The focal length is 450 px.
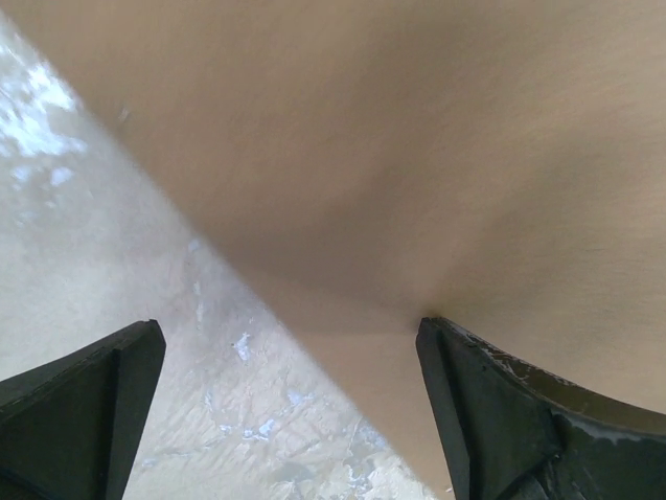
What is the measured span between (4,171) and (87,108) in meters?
0.037

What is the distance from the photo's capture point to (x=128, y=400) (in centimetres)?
12.0

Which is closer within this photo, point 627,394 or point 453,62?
point 453,62

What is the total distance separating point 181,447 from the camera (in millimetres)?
208

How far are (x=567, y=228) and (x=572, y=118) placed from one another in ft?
0.124

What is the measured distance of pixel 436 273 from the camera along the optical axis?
0.175 m

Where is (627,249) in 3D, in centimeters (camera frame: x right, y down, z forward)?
(10.4, 0.0, 16.1)

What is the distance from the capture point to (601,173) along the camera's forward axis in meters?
0.151

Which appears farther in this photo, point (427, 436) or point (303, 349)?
point (427, 436)

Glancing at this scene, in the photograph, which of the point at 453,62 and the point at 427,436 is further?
the point at 427,436

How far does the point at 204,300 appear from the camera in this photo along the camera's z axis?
183 millimetres

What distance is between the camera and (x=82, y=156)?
6.08 inches

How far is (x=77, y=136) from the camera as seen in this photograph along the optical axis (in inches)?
5.98

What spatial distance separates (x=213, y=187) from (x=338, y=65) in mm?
62

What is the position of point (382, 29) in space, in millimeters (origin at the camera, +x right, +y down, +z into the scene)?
(14, -65, 134)

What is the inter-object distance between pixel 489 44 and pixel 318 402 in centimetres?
16.5

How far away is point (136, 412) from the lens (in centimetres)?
12.6
